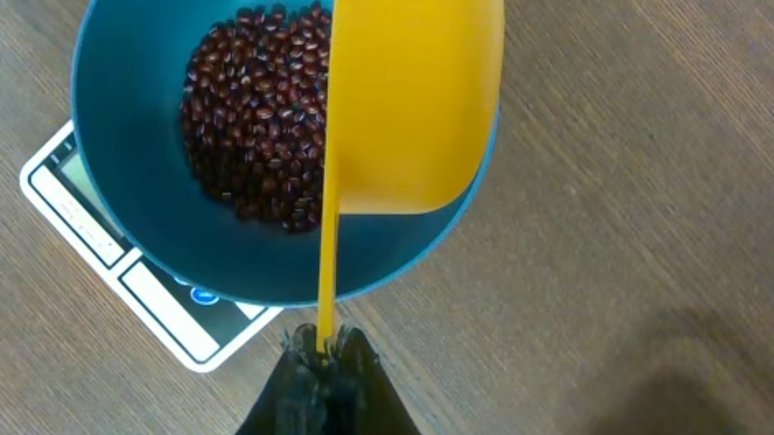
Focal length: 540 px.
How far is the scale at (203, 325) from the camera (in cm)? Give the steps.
Actual size ≈ 15.5 cm
Edges: (31, 157), (241, 345)
Size in pixels = √((241 − 31)² + (345 − 157)²) = 282 px
Depth = focal length × actual size / size in pixels = 540 × 15.5 / 282 = 29.7 cm
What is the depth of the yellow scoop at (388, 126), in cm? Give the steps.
Actual size ≈ 2.9 cm
Edges: (328, 123), (487, 133)
Size in pixels = √((487 − 328)² + (133 − 123)²) = 159 px
Depth = focal length × actual size / size in pixels = 540 × 2.9 / 159 = 9.8 cm
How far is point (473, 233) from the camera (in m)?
0.320
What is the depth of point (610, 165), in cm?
32.4
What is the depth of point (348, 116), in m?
0.092
